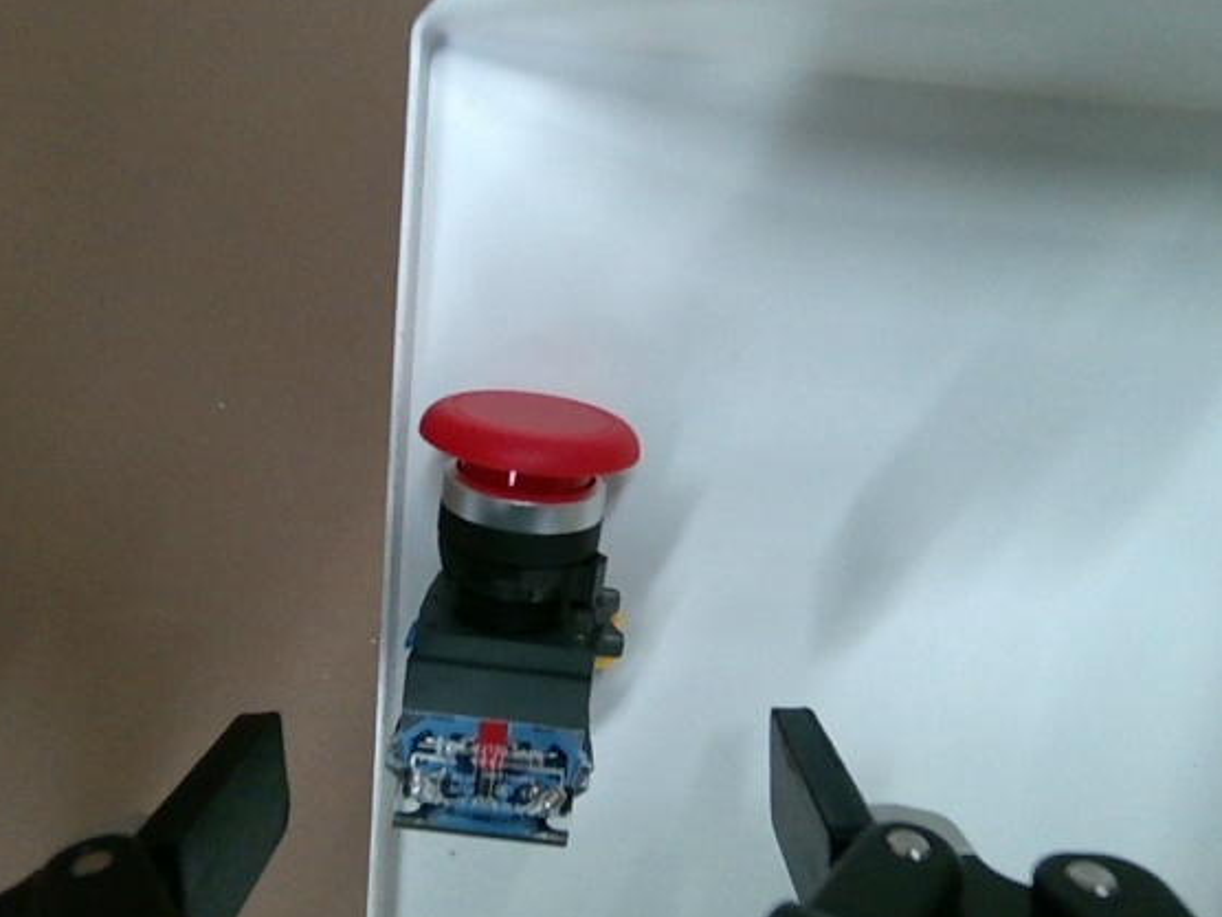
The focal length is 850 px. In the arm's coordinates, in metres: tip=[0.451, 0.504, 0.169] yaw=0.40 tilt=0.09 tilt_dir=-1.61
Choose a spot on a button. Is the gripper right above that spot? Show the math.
Button: at (515, 592)
Where the gripper would land: (553, 574)
Error right in the image ≈ -0.011 m
Error up in the image ≈ -0.005 m
Image right, in the arm's axes = (cos(yaw), sin(yaw)) = (cos(0.40), sin(0.40)) = (0.921, 0.389)
Image up, in the arm's axes = (-sin(yaw), cos(yaw)) = (-0.389, 0.921)
Move = error right × image right + error up × image up = -0.011 × (0.921, 0.389) + (-0.005) × (-0.389, 0.921) = (-0.008, -0.009) m
New position = tip + move = (0.451, 0.504) + (-0.008, -0.009) = (0.443, 0.495) m
Distance to move = √((-0.008)² + (-0.009)²) = 0.012 m
Lined up (within 0.02 m)? 0.012 < 0.02, so yes
